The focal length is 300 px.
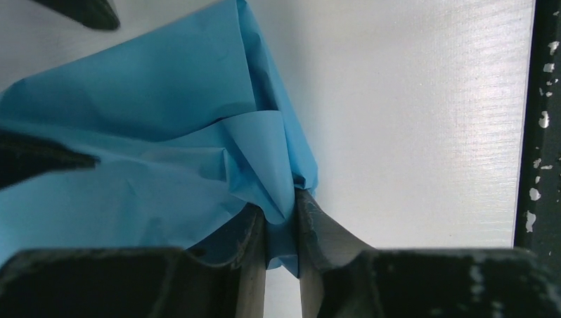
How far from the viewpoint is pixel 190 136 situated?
139 mm

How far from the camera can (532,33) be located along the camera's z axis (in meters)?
0.102

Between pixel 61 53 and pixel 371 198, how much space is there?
0.171 m

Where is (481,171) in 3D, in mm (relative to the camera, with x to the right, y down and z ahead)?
(87, 5, 128)

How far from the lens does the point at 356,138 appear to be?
0.135 metres

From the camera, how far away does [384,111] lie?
4.98 inches

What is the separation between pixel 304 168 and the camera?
0.138 m

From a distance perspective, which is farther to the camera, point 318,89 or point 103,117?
point 103,117

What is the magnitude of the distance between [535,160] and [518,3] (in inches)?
2.42

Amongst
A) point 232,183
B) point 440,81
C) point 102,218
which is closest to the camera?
point 440,81

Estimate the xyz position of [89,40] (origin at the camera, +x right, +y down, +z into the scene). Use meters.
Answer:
(-0.091, -0.057, 0.145)

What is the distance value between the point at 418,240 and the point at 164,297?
148mm

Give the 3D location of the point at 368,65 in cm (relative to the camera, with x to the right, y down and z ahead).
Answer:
(3.5, -3.7, 12.0)

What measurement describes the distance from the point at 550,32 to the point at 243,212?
0.403 ft

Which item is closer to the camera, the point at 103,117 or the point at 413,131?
the point at 413,131

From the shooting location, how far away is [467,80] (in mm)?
113

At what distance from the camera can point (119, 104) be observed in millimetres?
145

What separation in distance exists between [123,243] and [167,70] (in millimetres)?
111

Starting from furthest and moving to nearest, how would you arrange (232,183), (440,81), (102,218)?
(102,218)
(232,183)
(440,81)

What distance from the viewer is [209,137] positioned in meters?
0.137

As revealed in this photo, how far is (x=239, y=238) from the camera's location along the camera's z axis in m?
0.085

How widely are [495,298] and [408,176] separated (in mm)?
114
